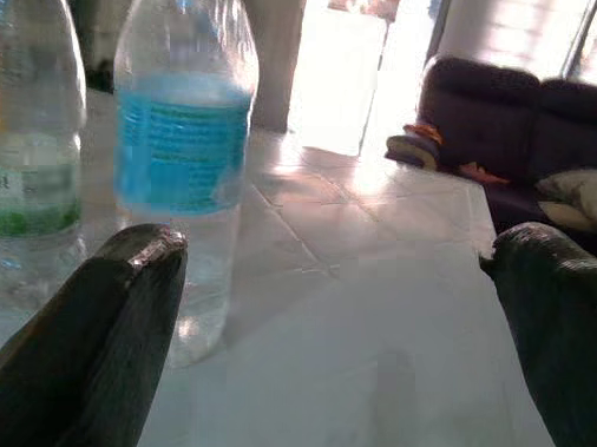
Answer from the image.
Where in the image do you see the blue-label bottle, and how far from the camera (in metres)?
(185, 151), 0.188 meters
